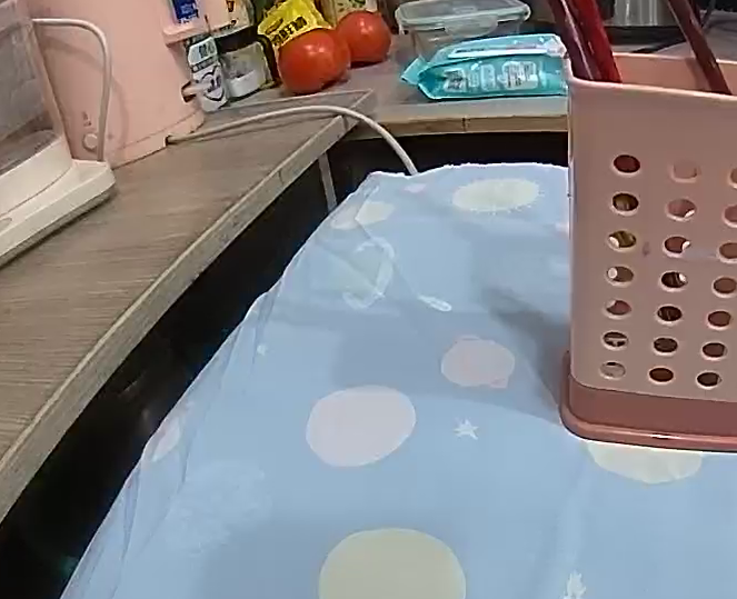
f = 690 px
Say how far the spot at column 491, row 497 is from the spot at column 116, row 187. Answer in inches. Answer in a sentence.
The real-world distance between the spot at column 491, row 497 and the spot at column 116, row 187 is approximately 17.4 inches.
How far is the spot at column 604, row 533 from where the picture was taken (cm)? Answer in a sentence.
Looking through the camera, the spot at column 604, row 533 is about 22.2 centimetres away.
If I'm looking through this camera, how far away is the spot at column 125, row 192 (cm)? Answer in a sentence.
The spot at column 125, row 192 appears at a camera distance of 53.4 centimetres.
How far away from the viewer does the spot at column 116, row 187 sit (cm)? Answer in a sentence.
The distance from the camera to the spot at column 116, row 187 is 55.4 centimetres.
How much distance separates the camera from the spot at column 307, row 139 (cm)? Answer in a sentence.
The spot at column 307, row 139 is at a depth of 53.1 centimetres.
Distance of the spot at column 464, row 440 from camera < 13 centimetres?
No
